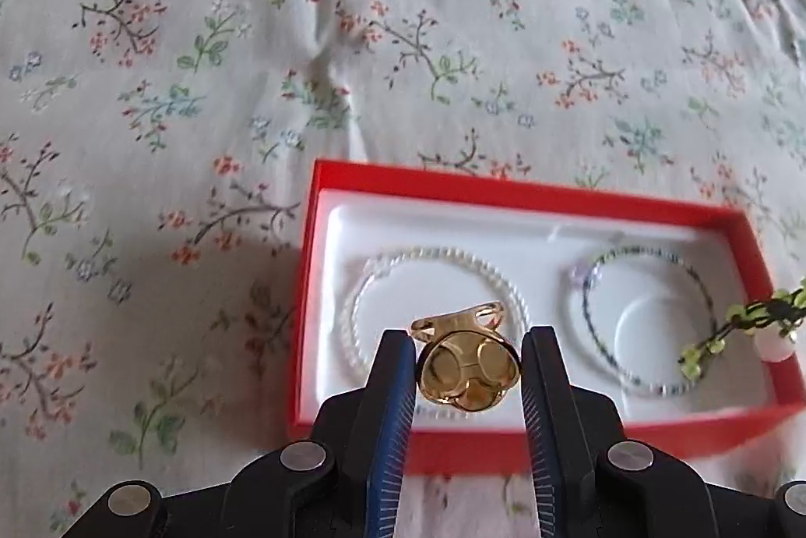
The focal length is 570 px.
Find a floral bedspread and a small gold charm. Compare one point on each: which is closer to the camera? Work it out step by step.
Floral bedspread: pixel (82, 147), depth: about 22.0 cm
Small gold charm: pixel (467, 366), depth: about 12.2 cm
Comparison: 12.2 < 22.0
Closer: small gold charm
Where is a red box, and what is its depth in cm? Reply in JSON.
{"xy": [709, 433], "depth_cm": 17.5}
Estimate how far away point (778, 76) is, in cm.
38.7
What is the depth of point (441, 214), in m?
0.21
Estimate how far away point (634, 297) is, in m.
0.21
